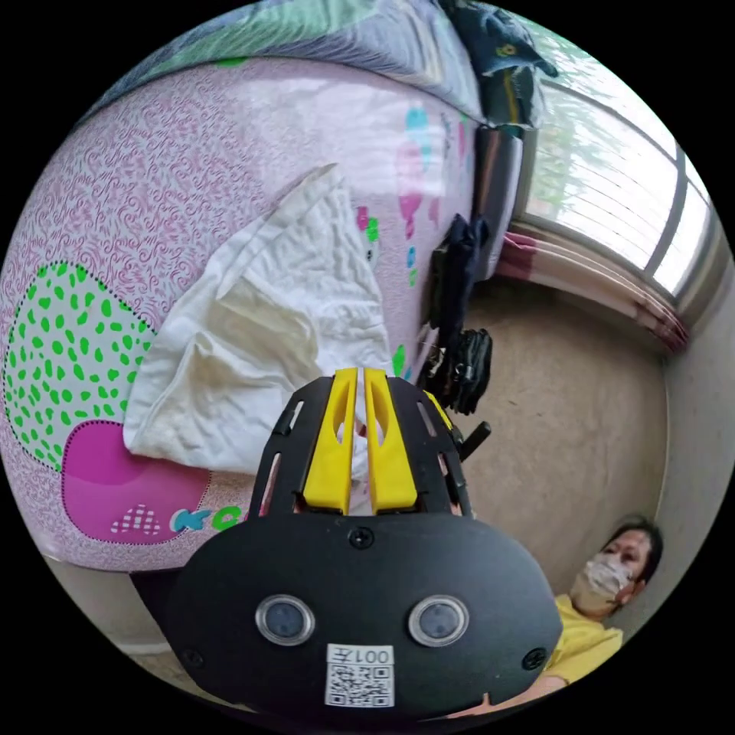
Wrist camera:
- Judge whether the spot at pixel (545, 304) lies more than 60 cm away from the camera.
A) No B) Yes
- B) Yes
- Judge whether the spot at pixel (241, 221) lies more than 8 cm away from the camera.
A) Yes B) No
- A) Yes
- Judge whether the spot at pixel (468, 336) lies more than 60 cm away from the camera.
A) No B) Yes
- B) Yes
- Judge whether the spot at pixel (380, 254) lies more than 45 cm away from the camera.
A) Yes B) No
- B) No
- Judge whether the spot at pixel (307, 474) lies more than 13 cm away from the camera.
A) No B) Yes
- A) No
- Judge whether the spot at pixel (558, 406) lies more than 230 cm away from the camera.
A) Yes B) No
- B) No
